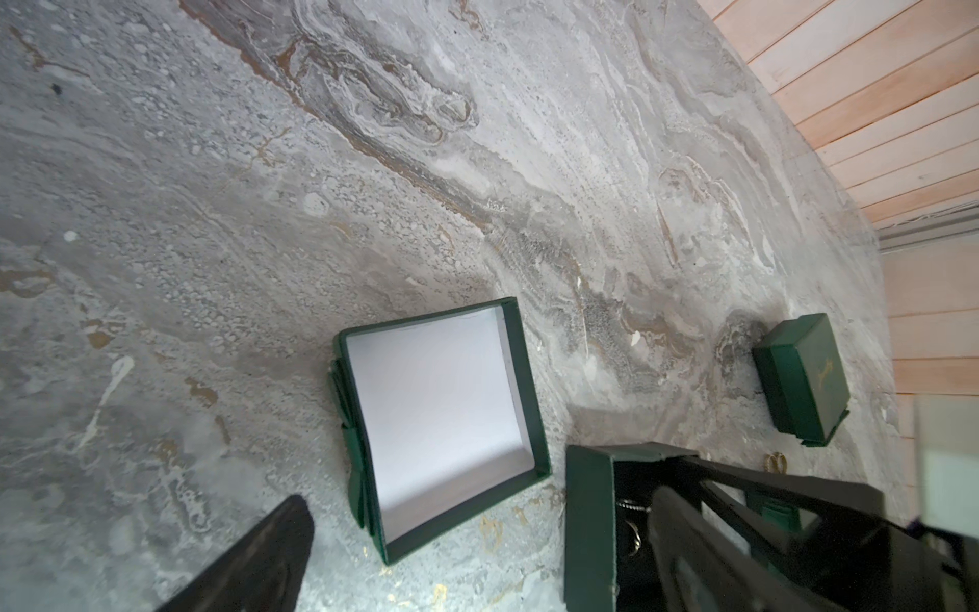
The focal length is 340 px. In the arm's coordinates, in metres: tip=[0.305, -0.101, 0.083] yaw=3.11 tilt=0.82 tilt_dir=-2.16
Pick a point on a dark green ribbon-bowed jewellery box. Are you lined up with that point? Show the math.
Dark green ribbon-bowed jewellery box: at (433, 381)
Going straight down, the gripper lands at: (404, 461)
Gap right in the picture ≈ 0.013 m
Gap up in the picture ≈ 0.033 m
Picture right, in the arm's axes = (cos(yaw), sin(yaw)) = (cos(3.11), sin(3.11)) = (-1.000, 0.032)
Picture up, in the arm's axes = (-sin(yaw), cos(yaw)) = (-0.032, -1.000)
Move = gap right * picture right + gap up * picture up = 0.013 * (-1.000, 0.032) + 0.033 * (-0.032, -1.000) = (-0.014, -0.033) m
Goal = tip + move = (0.305, -0.101) + (-0.014, -0.033) = (0.291, -0.134) m
Length of the move = sqrt((-0.014)^2 + (-0.033)^2) = 0.036 m
Lined up (within 0.02 m)? 0.036 >= 0.02, so no
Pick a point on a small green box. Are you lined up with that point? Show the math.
Small green box: at (797, 355)
Going straight down, the gripper lands at: (404, 461)
Gap right in the picture ≈ 0.326 m
Gap up in the picture ≈ 0.055 m
Picture right, in the arm's axes = (cos(yaw), sin(yaw)) = (cos(3.11), sin(3.11)) = (-1.000, 0.032)
Picture up, in the arm's axes = (-sin(yaw), cos(yaw)) = (-0.032, -1.000)
Move = gap right * picture right + gap up * picture up = 0.326 * (-1.000, 0.032) + 0.055 * (-0.032, -1.000) = (-0.328, -0.045) m
Goal = tip + move = (0.305, -0.101) + (-0.328, -0.045) = (-0.023, -0.146) m
Length of the move = sqrt((-0.328)^2 + (-0.045)^2) = 0.331 m
Lined up (within 0.02 m)? 0.331 >= 0.02, so no
